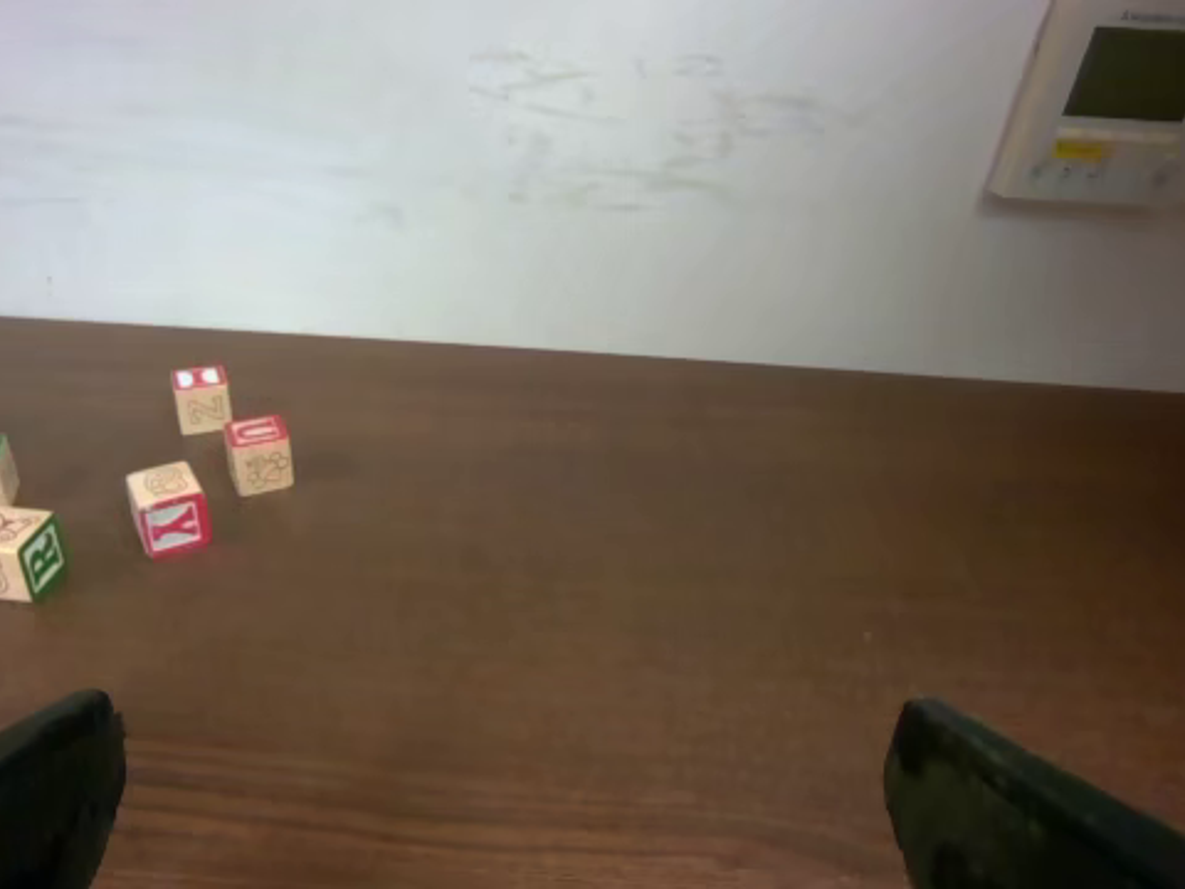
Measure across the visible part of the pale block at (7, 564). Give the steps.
Physical size ≈ 4.0 cm
Edge pixels: (7, 507), (7, 598)
Size in the image = 598 − 507 = 91 px
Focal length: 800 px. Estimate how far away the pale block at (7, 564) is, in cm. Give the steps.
Distance from the camera = focal length × physical size / size in the image = 800 × 4.0 / 91 = 35.2 cm
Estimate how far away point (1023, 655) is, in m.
0.359
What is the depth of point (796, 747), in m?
0.306
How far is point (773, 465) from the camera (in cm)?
49.5
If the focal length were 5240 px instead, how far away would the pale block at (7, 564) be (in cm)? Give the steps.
Distance from the camera = focal length × physical size / size in the image = 5240 × 4.0 / 91 = 230.3 cm
